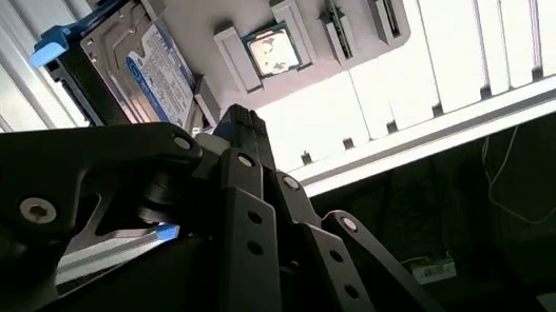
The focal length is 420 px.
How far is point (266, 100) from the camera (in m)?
0.353
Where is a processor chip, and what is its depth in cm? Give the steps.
Pixel: (271, 47)
Opposite edges: (264, 31), (281, 72)
Size in the image = sqrt((281 - 264)**2 + (72 - 31)**2) = 44 px
Actual size ~ 3.4 cm
Depth = focal length * actual size / size in the image = 420 * 3.4 / 44 = 32.5 cm
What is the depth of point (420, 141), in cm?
37.6
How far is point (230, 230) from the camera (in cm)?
8.7
